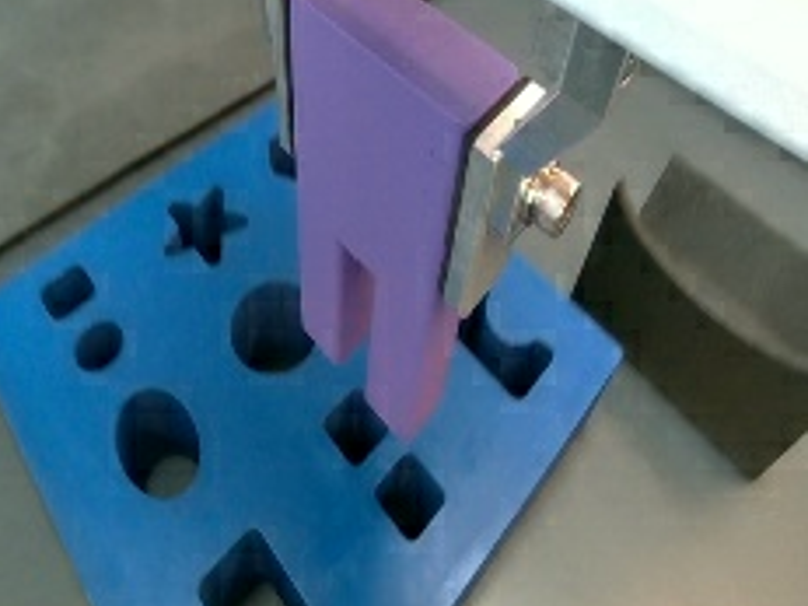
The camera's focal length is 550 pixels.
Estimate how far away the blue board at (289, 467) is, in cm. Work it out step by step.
Actual size ≈ 23.9 cm
Edge pixels: (14, 281), (466, 587)
Size in pixels = √((466 - 14)² + (587 - 281)²) = 546 px
Depth = focal length × actual size / size in pixels = 550 × 23.9 / 546 = 24.1 cm
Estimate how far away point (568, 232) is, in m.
0.37
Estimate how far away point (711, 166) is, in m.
0.41
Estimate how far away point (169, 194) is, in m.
0.30
